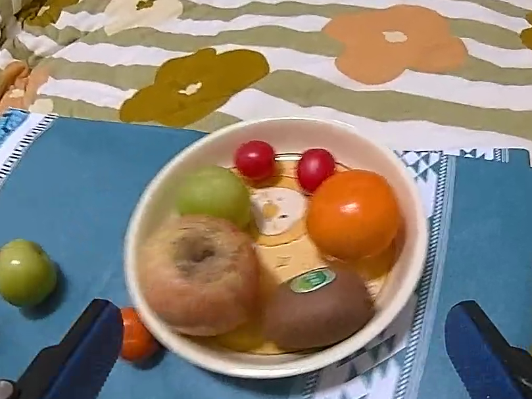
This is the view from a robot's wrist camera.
To widen the gap between the kiwi and the green apple at pixel column 214, row 194, which way in the picture should the kiwi be slid, left or right?
=> right
In the image, which direction should the kiwi be nudged to increase its distance from the green apple at pixel column 214, row 194, left or right?
=> right
If fog creeps into the image from the top edge, which of the kiwi or the green apple at pixel column 214, row 194 is swallowed first?
=> the green apple
